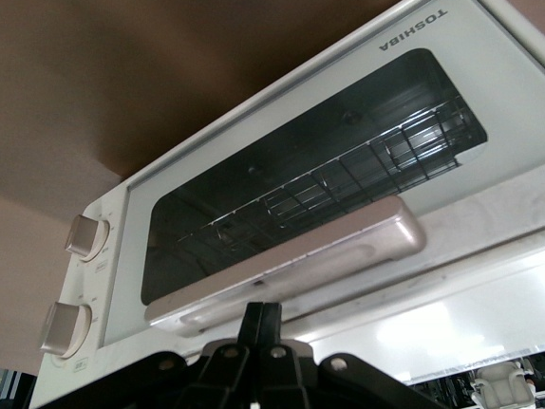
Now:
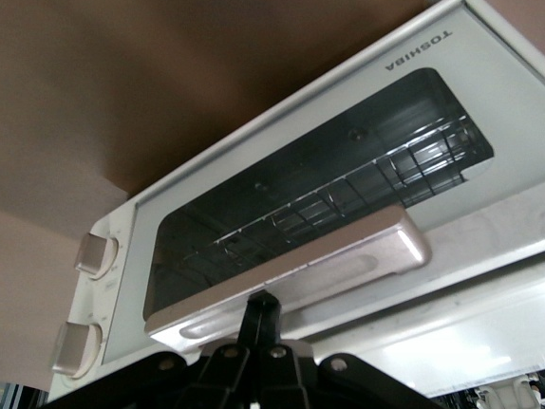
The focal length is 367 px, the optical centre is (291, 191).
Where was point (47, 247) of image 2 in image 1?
[40, 230]
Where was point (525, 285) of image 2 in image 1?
[515, 270]
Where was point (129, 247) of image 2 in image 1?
[122, 229]
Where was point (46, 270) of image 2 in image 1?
[40, 253]
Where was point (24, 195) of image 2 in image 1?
[13, 179]
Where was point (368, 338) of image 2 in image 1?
[360, 321]
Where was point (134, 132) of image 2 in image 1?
[124, 114]
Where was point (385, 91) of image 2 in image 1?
[379, 73]
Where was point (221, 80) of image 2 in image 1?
[213, 60]
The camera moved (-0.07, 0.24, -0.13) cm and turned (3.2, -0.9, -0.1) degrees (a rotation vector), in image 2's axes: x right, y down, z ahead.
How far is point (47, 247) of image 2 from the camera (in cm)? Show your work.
Match in image 1: (40, 230)
Lens distortion: small
With the camera's turn undone = (40, 230) rotated by (-3.2, 0.9, 0.1) degrees = (46, 250)
Shift in y = 250 - 247 = 3 px, too small to triangulate
Depth by eye: about 41.0 cm
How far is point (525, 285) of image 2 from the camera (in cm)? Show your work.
Match in image 1: (515, 270)
Lens distortion: small
With the camera's turn undone = (515, 270) rotated by (-3.2, 0.9, 0.1) degrees = (526, 293)
Shift in y = 293 - 285 = 8 px, too small to triangulate
Depth by eye: about 13.1 cm
